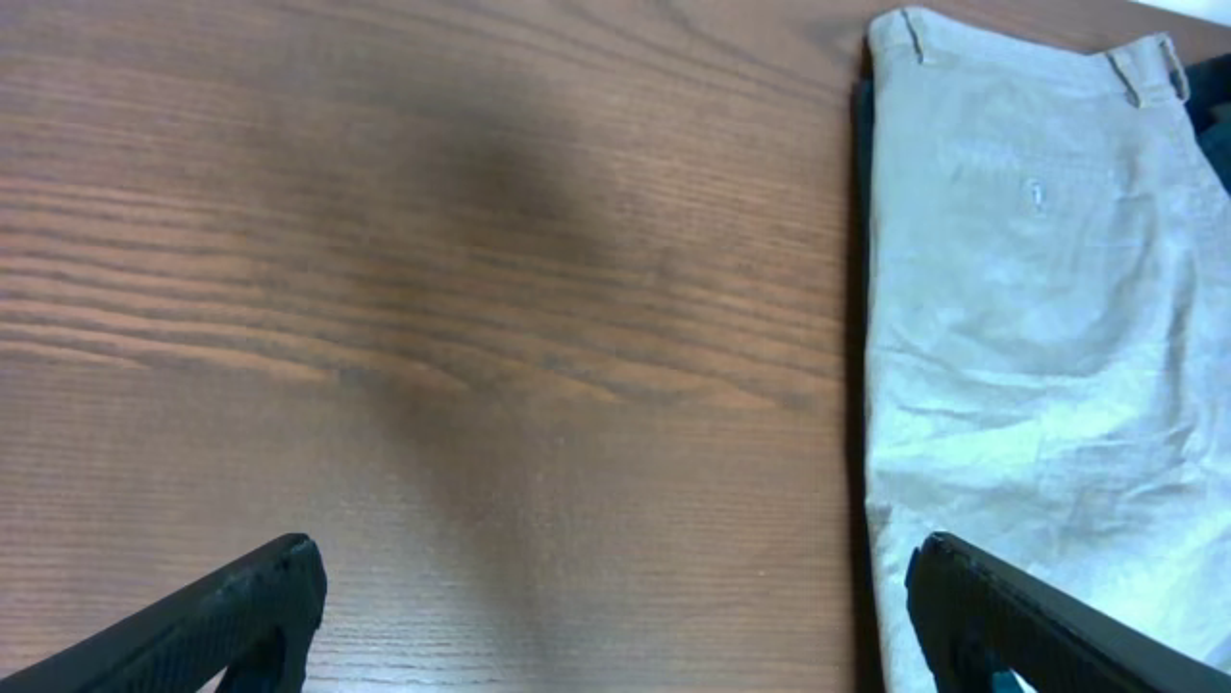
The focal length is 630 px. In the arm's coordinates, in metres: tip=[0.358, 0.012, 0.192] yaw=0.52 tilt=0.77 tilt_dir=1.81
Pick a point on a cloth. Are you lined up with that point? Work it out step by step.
Cloth: at (1049, 258)
Going straight down, the gripper lands at: (500, 539)
Offset right in the image: about 0.325 m
Offset up in the image: about 0.169 m
Image right, in the arm's axes = (cos(yaw), sin(yaw)) = (cos(0.52), sin(0.52)) = (0.868, 0.497)
Image up, in the arm's axes = (-sin(yaw), cos(yaw)) = (-0.497, 0.868)
Move = offset right * image right + offset up * image up = 0.325 * (0.868, 0.497) + 0.169 * (-0.497, 0.868) = (0.198, 0.308) m
Goal = tip + move = (0.358, 0.012) + (0.198, 0.308) = (0.556, 0.320) m
Distance to move = sqrt(0.198^2 + 0.308^2) = 0.366 m
Lined up (within 0.02 m)? 0.366 >= 0.02, so no
